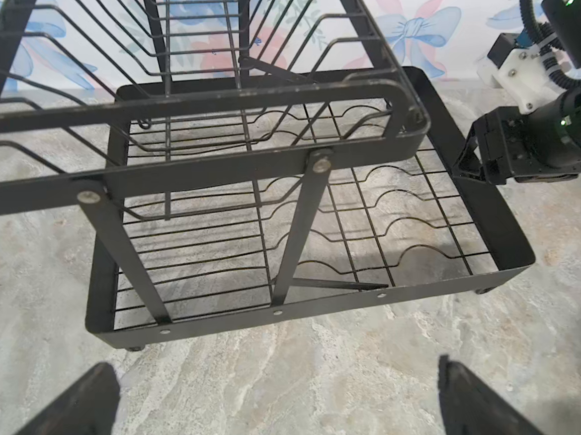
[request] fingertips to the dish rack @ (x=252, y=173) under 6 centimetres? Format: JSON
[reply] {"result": false}
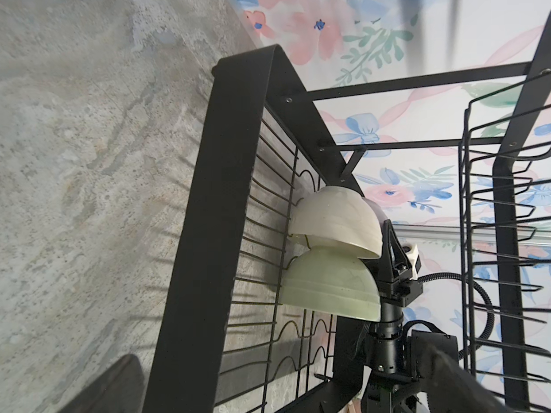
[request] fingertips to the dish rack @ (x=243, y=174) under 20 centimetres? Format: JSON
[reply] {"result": true}
